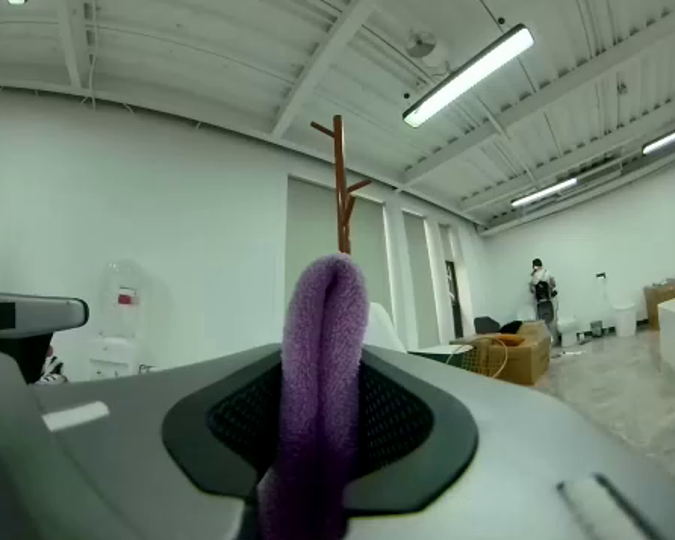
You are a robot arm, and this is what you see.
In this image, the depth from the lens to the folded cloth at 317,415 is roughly 0.08 meters.
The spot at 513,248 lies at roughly 3.79 meters from the camera.
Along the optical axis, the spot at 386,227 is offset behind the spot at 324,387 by 2.95 meters.
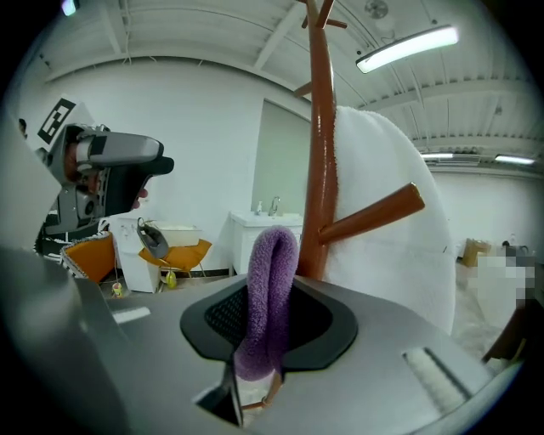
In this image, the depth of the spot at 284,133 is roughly 1.69 meters.
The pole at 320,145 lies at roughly 0.12 meters from the camera.
